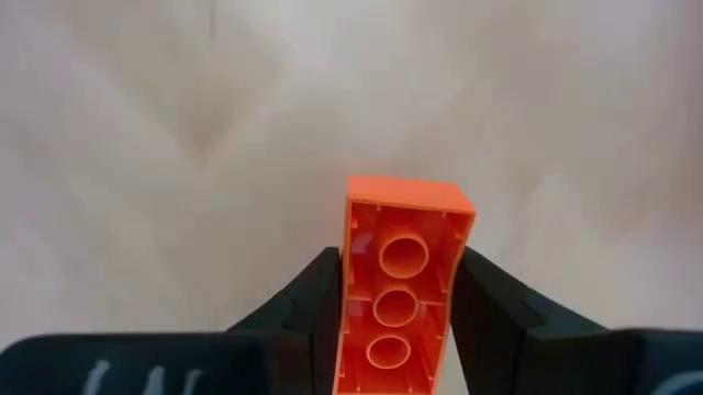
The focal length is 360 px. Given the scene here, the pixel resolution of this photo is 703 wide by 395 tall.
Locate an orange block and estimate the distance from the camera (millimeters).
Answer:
[402, 254], 94 millimeters

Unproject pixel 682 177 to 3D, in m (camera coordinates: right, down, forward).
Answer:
(0.155, -0.011, 0.164)

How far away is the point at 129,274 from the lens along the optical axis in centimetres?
12.5

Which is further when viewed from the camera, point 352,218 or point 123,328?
point 123,328

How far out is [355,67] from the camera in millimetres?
128

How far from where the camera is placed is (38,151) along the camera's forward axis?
113 mm

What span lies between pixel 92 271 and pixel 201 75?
78 mm

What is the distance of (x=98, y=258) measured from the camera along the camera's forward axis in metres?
0.122

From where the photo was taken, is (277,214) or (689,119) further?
(689,119)

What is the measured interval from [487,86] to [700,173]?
11.9cm

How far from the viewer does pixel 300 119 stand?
0.417ft

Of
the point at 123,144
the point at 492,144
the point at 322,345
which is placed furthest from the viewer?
the point at 492,144

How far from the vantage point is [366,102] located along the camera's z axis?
0.428 ft

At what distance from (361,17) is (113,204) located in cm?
10.8

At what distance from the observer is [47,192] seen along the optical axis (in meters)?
0.116

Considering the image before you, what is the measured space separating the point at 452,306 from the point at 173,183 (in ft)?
0.325

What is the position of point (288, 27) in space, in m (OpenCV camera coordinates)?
(-0.022, -0.059, 0.121)

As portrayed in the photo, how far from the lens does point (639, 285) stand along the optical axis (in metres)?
0.171
